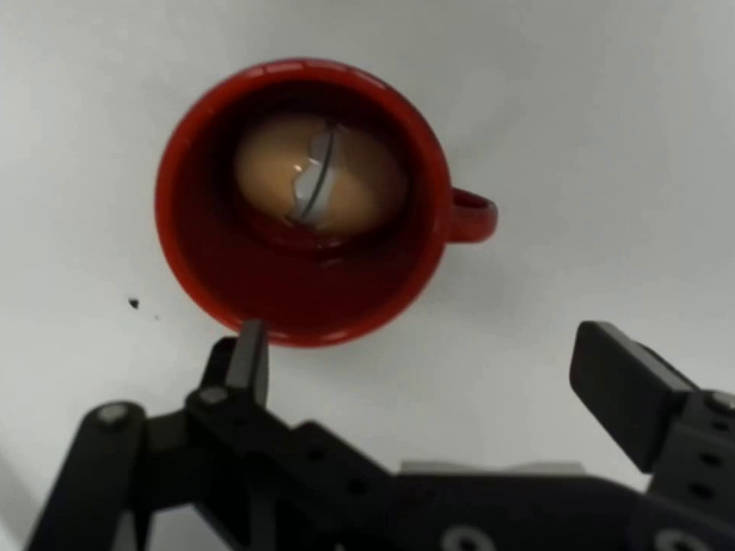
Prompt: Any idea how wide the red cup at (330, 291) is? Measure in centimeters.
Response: approximately 9.4 cm

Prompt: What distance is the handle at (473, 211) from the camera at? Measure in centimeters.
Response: approximately 19.3 cm

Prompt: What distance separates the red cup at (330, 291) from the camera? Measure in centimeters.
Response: approximately 21.3 cm

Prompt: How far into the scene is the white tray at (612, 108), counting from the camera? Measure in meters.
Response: approximately 0.234 m

